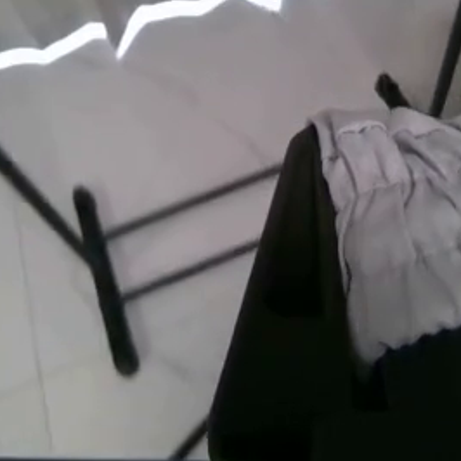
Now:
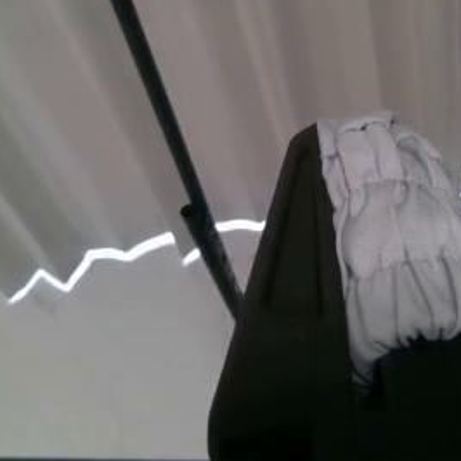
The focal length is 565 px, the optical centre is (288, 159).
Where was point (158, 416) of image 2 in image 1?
out of view
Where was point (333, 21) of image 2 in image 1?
out of view
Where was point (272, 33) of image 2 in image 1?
out of view
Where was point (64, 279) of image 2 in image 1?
out of view
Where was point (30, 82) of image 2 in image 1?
out of view
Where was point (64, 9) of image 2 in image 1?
out of view
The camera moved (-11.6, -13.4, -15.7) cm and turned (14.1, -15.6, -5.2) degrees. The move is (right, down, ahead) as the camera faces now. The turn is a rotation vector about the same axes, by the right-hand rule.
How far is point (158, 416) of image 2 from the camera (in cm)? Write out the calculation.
Match in image 1: out of view, so can't triangulate
Depth ≈ 133.3 cm
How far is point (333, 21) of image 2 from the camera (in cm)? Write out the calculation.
Match in image 1: out of view, so can't triangulate
Depth ≈ 133.7 cm
